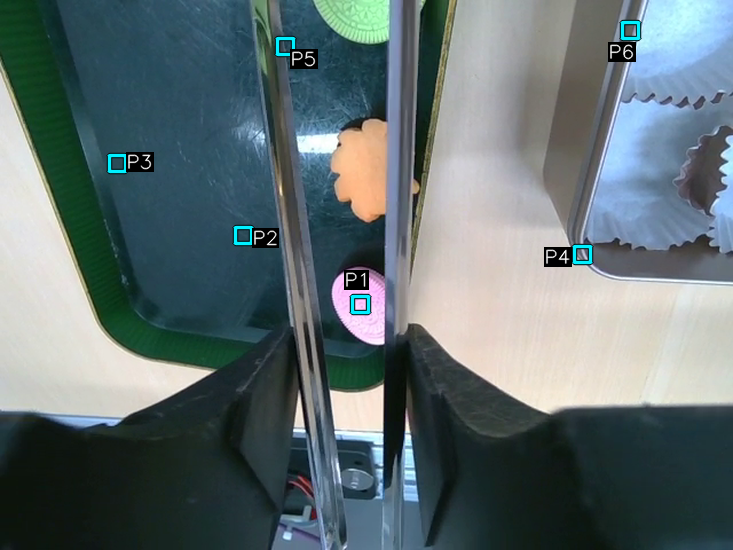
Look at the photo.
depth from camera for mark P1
9.3 inches
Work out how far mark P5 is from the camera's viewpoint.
7.1 inches
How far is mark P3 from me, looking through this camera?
8.8 inches
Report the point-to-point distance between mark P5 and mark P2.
3.9 inches
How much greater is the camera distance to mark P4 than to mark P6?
1.6 inches
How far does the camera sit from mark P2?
9.5 inches
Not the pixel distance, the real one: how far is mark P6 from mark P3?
8.8 inches
